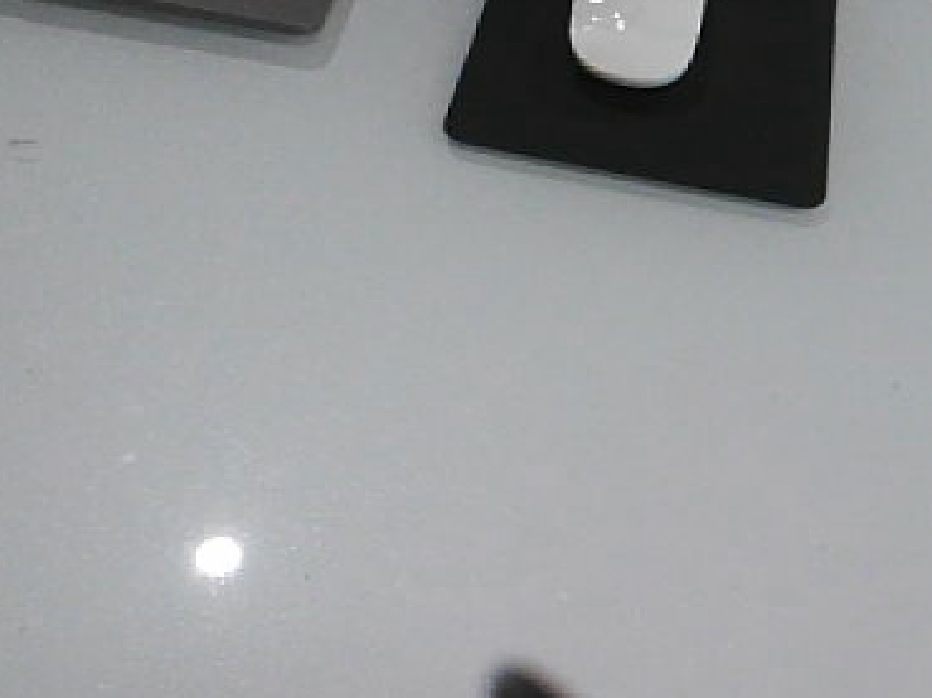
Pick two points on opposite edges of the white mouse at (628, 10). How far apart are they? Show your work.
True span: about 5.8 cm
Endpoints: (572, 1), (701, 22)
Apparent span = sqrt((701 - 572)^2 + (22 - 1)^2) = 131 px
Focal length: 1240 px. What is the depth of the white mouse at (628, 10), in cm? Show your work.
Distance from the camera = focal length * true span / apparent span = 1240 * 5.8 / 131 = 54.9 cm
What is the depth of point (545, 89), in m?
0.55
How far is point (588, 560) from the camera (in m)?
0.41
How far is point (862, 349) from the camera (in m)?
0.48
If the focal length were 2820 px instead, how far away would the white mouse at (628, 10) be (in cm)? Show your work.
Distance from the camera = focal length * true span / apparent span = 2820 * 5.8 / 131 = 124.9 cm
